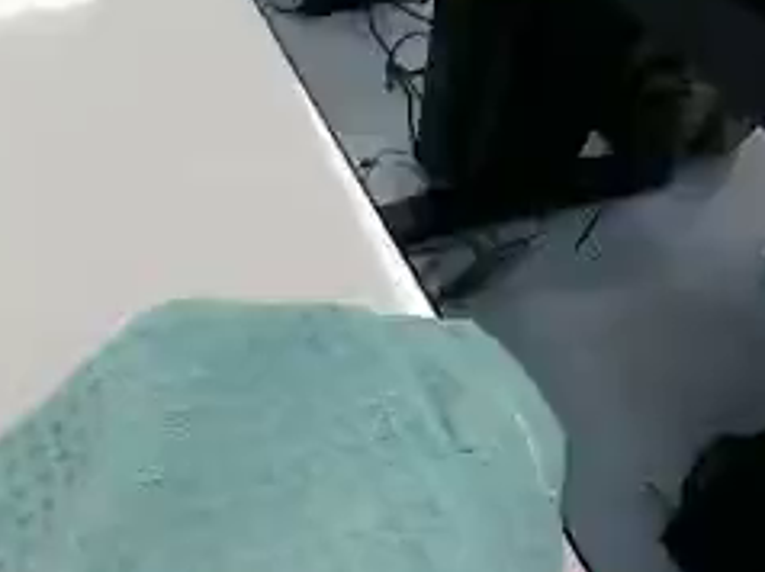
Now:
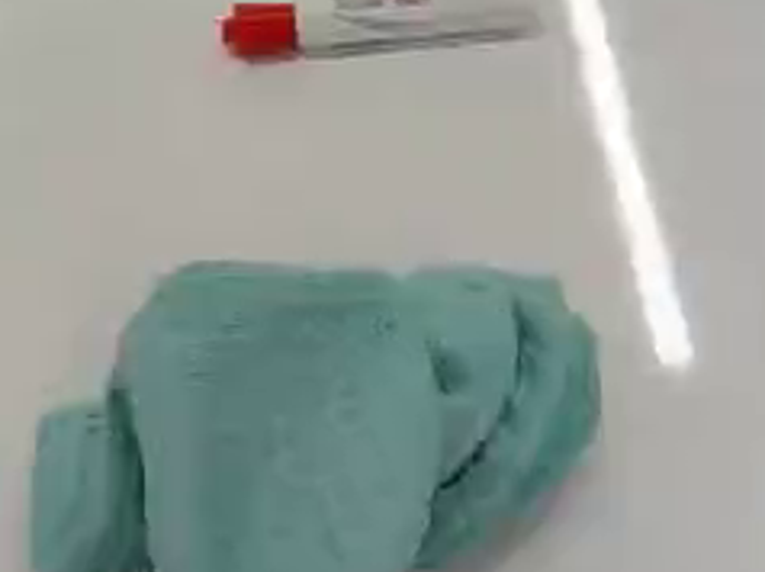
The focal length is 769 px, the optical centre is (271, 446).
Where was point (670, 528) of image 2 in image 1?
out of view
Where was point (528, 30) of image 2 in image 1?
out of view
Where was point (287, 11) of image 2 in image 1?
out of view
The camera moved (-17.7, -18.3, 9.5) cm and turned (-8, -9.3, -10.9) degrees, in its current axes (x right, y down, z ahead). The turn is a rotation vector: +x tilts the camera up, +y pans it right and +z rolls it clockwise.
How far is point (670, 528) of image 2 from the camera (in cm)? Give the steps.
Same point in image 1: out of view, so can't triangulate
Estimated depth ≈ 21.6 cm
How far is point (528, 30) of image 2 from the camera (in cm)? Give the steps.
Same point in image 1: out of view, so can't triangulate
Estimated depth ≈ 30.2 cm
